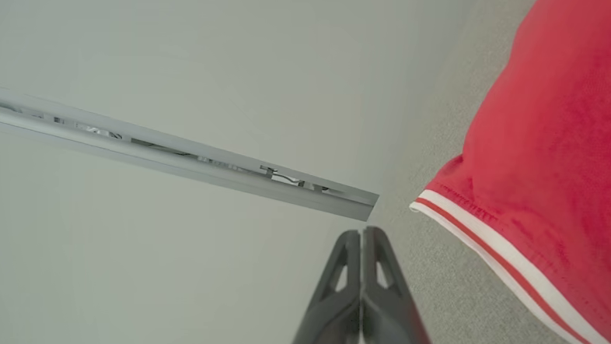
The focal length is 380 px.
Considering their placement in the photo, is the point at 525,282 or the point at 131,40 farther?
the point at 131,40

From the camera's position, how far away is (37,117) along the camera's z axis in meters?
0.748

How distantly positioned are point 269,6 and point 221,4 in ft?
0.245

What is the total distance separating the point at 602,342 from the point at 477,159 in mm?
95

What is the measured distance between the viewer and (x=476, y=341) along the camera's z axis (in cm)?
20.9

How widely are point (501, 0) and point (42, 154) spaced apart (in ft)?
2.639

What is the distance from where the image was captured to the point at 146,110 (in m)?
0.737

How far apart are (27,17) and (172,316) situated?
2.229 ft

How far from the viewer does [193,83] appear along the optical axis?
71.0cm

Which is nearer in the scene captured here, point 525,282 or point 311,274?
point 525,282

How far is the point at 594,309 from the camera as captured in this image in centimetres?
11.9

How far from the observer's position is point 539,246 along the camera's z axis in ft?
0.468

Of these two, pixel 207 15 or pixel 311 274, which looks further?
pixel 311 274

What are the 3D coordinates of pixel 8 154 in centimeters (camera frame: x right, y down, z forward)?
(-54.4, -3.0, 77.7)

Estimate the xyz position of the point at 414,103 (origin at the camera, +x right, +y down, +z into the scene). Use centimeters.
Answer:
(20.6, -13.0, 71.4)

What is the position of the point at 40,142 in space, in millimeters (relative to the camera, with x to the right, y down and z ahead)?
(-478, -51, 766)

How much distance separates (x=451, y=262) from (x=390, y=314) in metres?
0.206

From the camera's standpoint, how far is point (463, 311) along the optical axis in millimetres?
228

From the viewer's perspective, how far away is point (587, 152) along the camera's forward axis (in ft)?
0.414

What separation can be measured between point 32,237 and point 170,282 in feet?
0.950

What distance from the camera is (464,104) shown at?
309 millimetres

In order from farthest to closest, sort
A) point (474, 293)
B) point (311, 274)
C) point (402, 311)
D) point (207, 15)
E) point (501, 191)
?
1. point (311, 274)
2. point (207, 15)
3. point (474, 293)
4. point (501, 191)
5. point (402, 311)

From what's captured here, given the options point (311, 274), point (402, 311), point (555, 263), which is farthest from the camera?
point (311, 274)
